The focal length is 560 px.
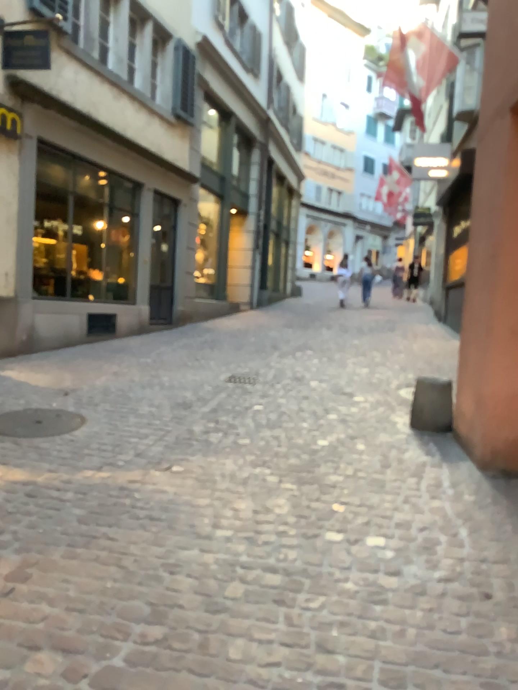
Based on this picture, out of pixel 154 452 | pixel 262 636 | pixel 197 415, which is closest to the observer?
pixel 262 636

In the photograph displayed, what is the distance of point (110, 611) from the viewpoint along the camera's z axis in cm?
204

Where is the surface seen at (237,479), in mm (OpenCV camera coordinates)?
(-121, 836, 3312)

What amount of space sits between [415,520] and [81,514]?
167 centimetres

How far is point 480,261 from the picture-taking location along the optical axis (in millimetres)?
3875

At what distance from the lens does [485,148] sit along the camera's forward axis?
12.5 ft

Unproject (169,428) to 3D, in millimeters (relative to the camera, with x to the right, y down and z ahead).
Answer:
(-664, 688, 4258)

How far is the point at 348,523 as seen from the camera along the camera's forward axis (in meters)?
2.76

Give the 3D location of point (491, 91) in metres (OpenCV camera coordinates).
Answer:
(1.56, -1.65, 3.78)

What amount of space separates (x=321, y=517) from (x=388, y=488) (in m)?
0.57

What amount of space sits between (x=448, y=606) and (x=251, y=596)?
0.74 m

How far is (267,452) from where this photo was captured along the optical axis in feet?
12.4

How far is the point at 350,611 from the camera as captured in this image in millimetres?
2061

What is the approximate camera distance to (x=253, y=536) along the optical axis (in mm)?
2625

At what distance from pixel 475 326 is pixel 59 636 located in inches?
125

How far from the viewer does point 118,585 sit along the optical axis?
2215 mm

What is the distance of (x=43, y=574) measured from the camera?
7.50ft

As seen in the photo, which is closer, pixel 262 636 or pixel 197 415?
pixel 262 636

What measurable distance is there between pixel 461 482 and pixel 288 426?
143cm

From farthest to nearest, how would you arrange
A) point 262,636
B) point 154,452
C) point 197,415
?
point 197,415 > point 154,452 > point 262,636

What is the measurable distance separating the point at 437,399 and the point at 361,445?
818 millimetres

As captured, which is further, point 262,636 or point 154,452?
point 154,452
